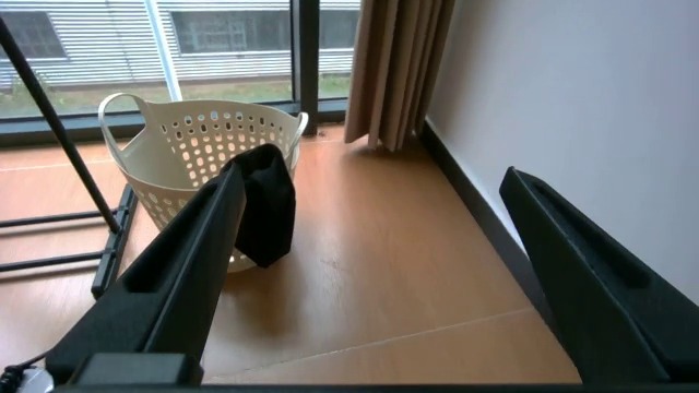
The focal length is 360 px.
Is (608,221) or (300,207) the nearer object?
(608,221)

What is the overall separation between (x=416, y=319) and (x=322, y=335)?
8.27 inches

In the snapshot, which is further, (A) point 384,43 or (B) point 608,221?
(A) point 384,43

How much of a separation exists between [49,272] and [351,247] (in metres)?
0.70

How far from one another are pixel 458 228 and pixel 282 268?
0.48 metres

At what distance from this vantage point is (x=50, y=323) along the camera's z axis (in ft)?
2.32

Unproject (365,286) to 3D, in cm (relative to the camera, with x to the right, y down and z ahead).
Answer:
(4.1, 21.1, 83.0)

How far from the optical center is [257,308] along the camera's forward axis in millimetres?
771

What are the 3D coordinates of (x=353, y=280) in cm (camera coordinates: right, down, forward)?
(1.3, 19.8, 84.0)

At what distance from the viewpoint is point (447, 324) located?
773 mm

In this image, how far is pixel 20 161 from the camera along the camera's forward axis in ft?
3.40

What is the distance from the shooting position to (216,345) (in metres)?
0.71

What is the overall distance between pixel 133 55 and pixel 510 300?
132.5 cm

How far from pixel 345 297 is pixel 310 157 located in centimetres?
53.0

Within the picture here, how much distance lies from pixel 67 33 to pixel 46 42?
66mm

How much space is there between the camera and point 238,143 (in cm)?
93.0

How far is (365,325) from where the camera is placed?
2.500 ft

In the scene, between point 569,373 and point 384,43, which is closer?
point 569,373

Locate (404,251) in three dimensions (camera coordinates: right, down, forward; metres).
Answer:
(0.146, 0.141, 0.907)

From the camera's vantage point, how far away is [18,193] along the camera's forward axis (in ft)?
3.08

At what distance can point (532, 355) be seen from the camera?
731 millimetres
